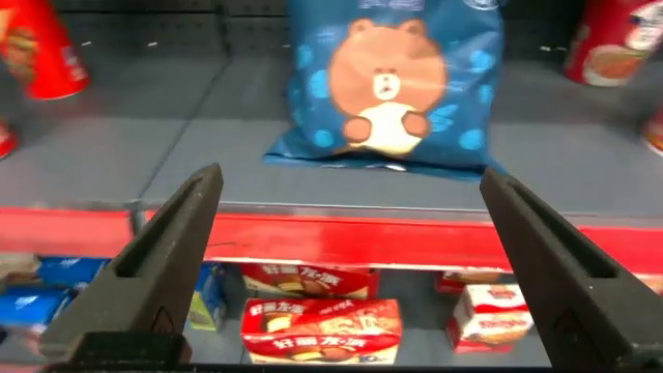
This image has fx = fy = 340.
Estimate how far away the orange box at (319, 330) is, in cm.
51.3
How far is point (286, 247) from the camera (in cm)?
26.5
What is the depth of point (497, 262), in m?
0.263
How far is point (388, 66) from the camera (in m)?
0.246
